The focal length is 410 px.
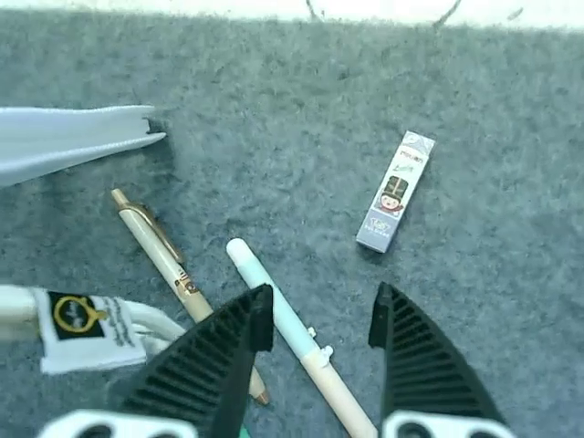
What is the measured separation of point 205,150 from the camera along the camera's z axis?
23.8cm

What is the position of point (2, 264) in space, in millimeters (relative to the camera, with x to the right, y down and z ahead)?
(-183, 27, 251)

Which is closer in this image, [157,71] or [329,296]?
[329,296]

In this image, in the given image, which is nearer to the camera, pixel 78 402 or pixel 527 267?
pixel 527 267

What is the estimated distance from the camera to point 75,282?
24.1cm

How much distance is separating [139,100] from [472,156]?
0.19 m

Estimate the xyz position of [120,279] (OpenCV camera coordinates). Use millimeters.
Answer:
(-105, 35, 237)

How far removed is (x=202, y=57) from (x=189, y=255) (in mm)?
117

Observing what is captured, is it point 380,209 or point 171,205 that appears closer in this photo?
point 380,209

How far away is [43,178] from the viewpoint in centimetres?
25.3

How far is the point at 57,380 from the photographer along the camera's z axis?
0.24 meters

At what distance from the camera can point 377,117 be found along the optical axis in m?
0.22

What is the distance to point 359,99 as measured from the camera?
227 millimetres

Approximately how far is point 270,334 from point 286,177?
0.12m

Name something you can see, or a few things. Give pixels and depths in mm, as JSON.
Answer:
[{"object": "slim beige plastic pen", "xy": [157, 245], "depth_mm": 227}, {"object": "small grey box", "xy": [393, 196], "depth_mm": 201}, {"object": "pale blue pen", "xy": [251, 270], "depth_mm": 215}]

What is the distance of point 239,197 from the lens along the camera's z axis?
23.1cm

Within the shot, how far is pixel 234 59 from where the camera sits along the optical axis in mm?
242

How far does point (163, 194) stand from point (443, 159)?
0.16 meters
